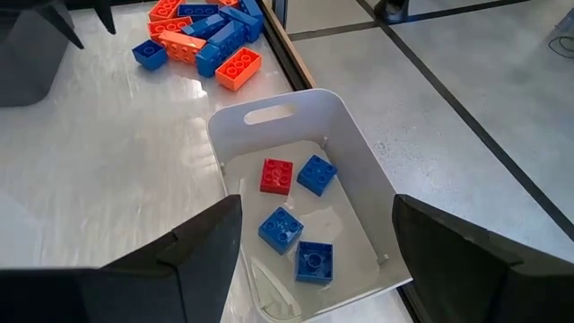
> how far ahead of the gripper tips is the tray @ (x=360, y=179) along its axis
16.8 centimetres
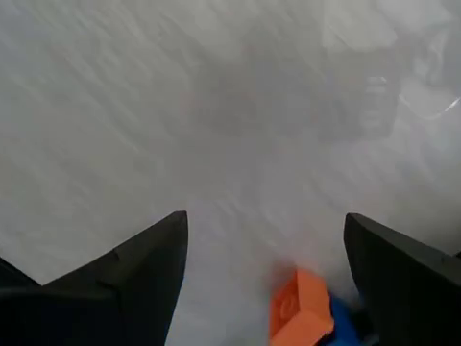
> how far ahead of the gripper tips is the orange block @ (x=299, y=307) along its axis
2.7 centimetres
